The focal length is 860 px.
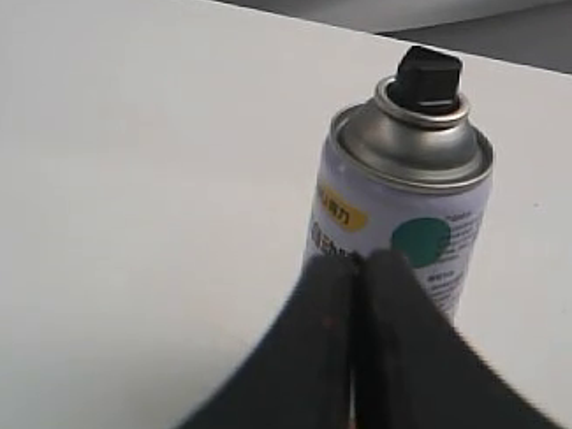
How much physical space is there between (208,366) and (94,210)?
0.123 metres

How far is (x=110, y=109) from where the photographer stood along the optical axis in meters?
0.544

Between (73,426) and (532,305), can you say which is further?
(532,305)

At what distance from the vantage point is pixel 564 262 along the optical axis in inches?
18.37

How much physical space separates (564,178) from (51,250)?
1.015 ft

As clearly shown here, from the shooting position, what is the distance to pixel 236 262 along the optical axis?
0.436m

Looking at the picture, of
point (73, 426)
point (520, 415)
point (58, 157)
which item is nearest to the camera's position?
point (520, 415)

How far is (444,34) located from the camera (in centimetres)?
98.0

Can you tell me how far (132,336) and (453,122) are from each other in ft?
0.597

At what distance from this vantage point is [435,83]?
0.903 ft

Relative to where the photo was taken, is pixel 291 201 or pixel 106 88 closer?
pixel 291 201

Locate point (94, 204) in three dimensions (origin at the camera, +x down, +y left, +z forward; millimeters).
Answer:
(-6, 99, 462)

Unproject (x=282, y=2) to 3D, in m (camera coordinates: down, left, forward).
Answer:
(-0.246, 0.005, 0.988)

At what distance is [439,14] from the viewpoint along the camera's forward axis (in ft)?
3.161

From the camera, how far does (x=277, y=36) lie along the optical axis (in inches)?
26.28

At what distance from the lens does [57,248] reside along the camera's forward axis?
43.0cm

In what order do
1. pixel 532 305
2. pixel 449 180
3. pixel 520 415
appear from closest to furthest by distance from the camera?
1. pixel 520 415
2. pixel 449 180
3. pixel 532 305

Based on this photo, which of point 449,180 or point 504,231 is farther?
point 504,231

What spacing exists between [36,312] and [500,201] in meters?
0.267

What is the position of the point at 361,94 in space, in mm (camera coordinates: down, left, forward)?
(-84, -53, 599)

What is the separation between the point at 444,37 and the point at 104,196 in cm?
61.4

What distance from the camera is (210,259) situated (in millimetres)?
437

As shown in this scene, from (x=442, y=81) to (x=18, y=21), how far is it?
444 millimetres
